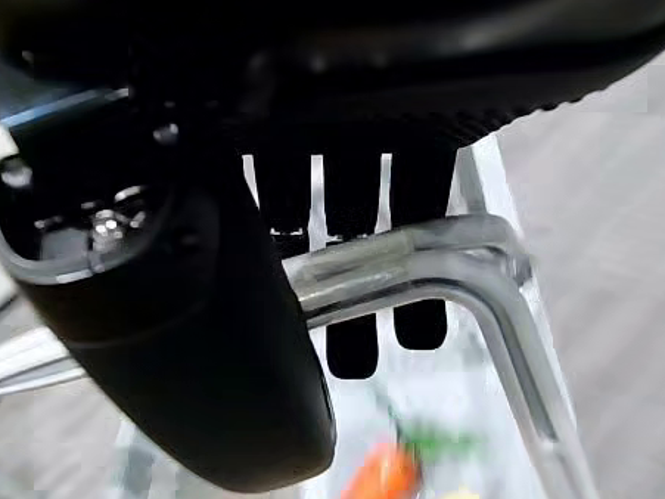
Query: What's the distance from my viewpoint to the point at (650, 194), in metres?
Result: 0.863 metres.
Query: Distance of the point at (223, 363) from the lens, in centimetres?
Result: 6.1 centimetres.
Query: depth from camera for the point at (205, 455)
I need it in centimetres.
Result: 7.1 centimetres.
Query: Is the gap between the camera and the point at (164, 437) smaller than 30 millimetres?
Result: No.
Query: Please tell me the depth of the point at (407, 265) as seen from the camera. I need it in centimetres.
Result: 10.3 centimetres.
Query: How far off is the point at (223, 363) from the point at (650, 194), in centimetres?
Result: 100.9 centimetres.
